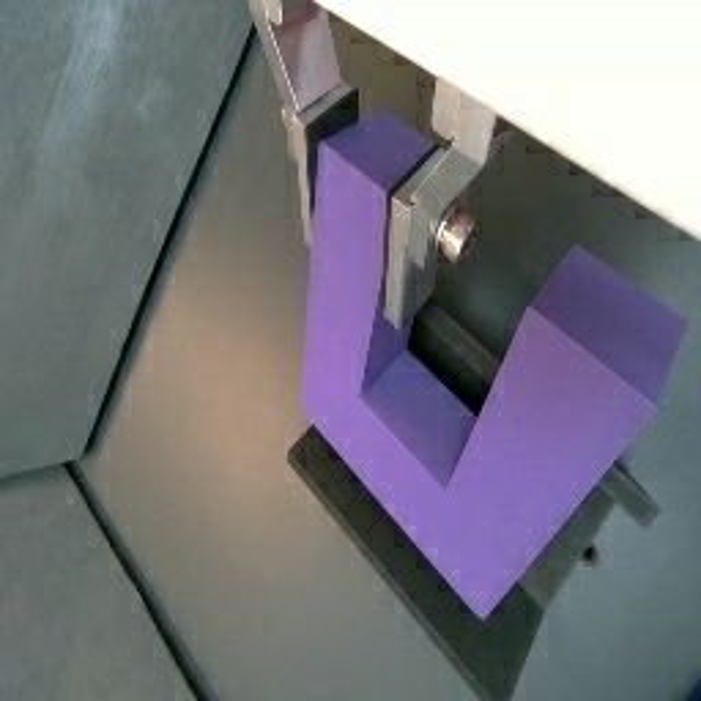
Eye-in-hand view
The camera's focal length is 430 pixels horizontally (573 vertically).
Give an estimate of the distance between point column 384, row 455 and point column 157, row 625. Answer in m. 0.215 meters
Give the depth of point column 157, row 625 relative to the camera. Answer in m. 0.284 meters
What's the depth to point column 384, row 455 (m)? 0.163 meters
